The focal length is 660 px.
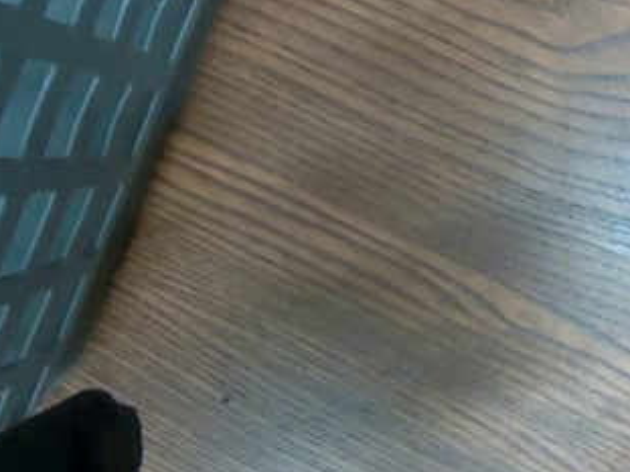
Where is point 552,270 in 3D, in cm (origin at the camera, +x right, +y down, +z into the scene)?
(9.7, 1.5, 26.0)

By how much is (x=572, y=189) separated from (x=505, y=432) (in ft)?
0.346

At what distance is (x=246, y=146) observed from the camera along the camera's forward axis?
0.954 ft

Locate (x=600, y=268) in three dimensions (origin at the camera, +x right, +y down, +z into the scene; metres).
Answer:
(0.117, 0.014, 0.255)

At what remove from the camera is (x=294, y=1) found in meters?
0.280

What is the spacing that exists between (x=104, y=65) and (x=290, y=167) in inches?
3.92

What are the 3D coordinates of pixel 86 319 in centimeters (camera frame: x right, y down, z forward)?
(-9.3, 3.4, 29.8)

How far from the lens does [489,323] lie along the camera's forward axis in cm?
26.9

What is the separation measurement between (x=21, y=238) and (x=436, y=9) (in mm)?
173

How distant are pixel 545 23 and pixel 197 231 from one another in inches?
6.78

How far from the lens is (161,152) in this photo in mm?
299

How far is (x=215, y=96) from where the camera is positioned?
292 millimetres

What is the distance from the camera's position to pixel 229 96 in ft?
0.953

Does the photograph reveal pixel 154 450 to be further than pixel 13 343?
Yes

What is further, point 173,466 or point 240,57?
point 173,466

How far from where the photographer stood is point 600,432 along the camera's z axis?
0.260 m

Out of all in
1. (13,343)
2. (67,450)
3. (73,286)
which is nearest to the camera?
(67,450)

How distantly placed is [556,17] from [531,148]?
0.181 feet

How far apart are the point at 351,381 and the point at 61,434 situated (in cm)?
20.4

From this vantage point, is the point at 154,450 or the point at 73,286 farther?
the point at 154,450

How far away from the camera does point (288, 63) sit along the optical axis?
283 millimetres

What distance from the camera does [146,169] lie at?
0.931 feet

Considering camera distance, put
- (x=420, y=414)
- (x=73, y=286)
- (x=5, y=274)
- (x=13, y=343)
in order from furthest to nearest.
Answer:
(x=420, y=414)
(x=73, y=286)
(x=13, y=343)
(x=5, y=274)
